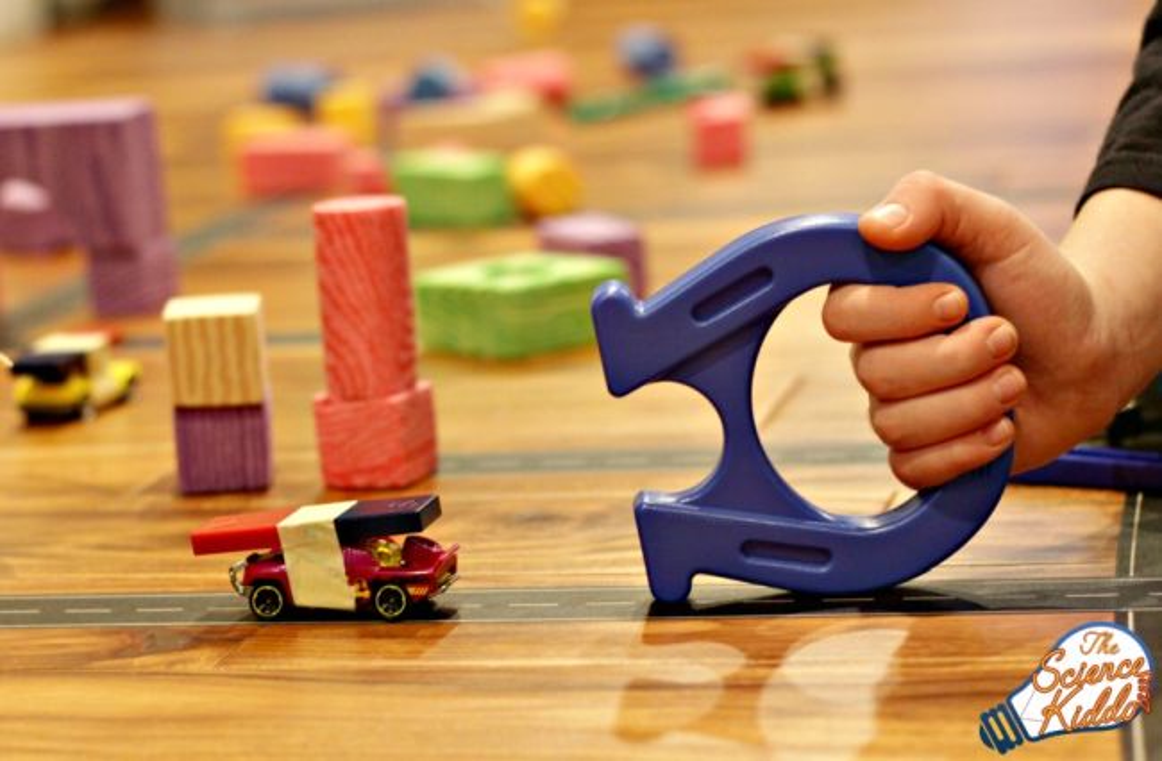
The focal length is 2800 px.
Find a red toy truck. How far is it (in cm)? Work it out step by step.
Location: (333, 556)
Opposite edges: (193, 552), (454, 556)
Size in the image = √((454 - 193)² + (556 - 552)²) = 261 px
True size ≈ 7.6 cm
Depth = focal length · true size / size in the image = 2800 · 7.6 / 261 = 81.5 cm
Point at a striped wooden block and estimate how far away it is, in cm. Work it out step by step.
Location: (365, 295)
Opposite edges: (358, 197), (372, 397)
Size in the image = √((372 - 358)² + (397 - 197)²) = 200 px
True size ≈ 6.8 cm
Depth = focal length · true size / size in the image = 2800 · 6.8 / 200 = 95.2 cm
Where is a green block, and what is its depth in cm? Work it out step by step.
Location: (512, 304)
Opposite edges: (419, 318), (626, 277)
Size in the image = √((626 - 419)² + (318 - 277)²) = 211 px
True size ≈ 8.7 cm
Depth = focal length · true size / size in the image = 2800 · 8.7 / 211 = 115.5 cm
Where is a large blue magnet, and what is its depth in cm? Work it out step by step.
Location: (746, 479)
Opposite edges: (714, 254), (832, 593)
Size in the image = √((832 - 714)² + (593 - 254)²) = 359 px
True size ≈ 10.3 cm
Depth = focal length · true size / size in the image = 2800 · 10.3 / 359 = 80.3 cm
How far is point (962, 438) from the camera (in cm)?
79.6
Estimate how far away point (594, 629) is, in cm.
80.4
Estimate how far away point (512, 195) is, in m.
1.51
